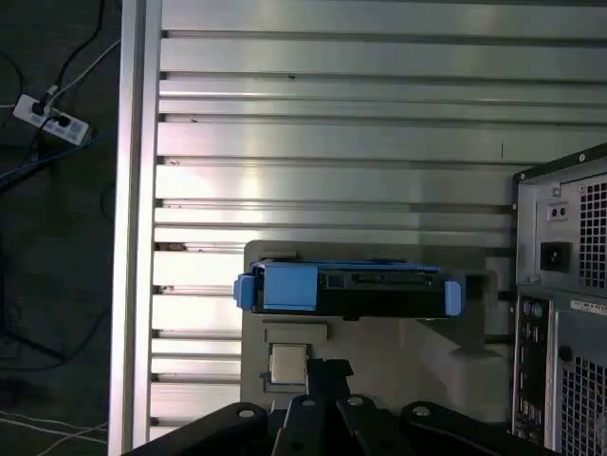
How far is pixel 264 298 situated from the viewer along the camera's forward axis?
0.607 feet

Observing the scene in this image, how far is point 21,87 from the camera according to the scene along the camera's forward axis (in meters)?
1.189

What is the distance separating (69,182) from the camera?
46.26 inches

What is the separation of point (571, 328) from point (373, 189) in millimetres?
186

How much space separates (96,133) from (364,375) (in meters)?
1.192

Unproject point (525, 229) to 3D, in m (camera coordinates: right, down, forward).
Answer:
(0.201, -0.003, 0.334)

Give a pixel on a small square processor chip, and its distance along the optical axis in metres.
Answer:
[287, 362], 0.324 metres

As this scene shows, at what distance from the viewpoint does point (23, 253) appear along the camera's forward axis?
1161 mm

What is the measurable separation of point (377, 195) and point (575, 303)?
17.3 cm

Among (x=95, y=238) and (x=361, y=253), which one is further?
(x=95, y=238)

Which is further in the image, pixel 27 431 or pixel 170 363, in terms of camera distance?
pixel 27 431

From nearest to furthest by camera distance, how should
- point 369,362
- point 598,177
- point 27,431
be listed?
point 598,177 < point 369,362 < point 27,431

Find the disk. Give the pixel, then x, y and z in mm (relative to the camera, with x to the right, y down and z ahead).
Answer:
[345, 288], at (22, 28, 190)

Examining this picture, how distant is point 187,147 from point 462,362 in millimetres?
285

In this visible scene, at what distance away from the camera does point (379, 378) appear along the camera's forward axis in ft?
1.091

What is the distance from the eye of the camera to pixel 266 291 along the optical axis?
0.607 feet

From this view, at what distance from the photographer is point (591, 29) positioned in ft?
1.162

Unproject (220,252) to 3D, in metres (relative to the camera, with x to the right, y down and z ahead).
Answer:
(-0.074, 0.018, 0.347)

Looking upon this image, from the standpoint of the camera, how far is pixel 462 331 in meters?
0.336
